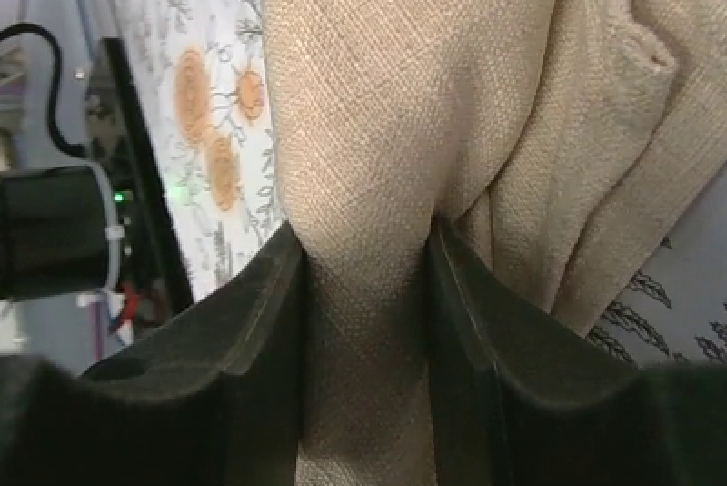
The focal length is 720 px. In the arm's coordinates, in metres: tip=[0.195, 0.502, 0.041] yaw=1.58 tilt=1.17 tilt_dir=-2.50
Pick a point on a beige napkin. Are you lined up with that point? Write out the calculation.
Beige napkin: pixel (531, 66)
Where the gripper would land, going straight down: (450, 225)
Offset right in the picture ≈ 0.036 m
Offset up in the picture ≈ 0.033 m
Picture right, in the arm's axes = (cos(yaw), sin(yaw)) = (cos(1.58), sin(1.58)) = (-0.009, 1.000)
Picture up, in the arm's axes = (-sin(yaw), cos(yaw)) = (-1.000, -0.009)
Move = offset right * picture right + offset up * picture up = 0.036 * (-0.009, 1.000) + 0.033 * (-1.000, -0.009) = (-0.033, 0.036) m
New position = tip + move = (0.195, 0.502) + (-0.033, 0.036) = (0.162, 0.538) m
Distance to move = sqrt((-0.033)^2 + 0.036^2) = 0.049 m
Lined up (within 0.02 m)? 0.049 >= 0.02, so no
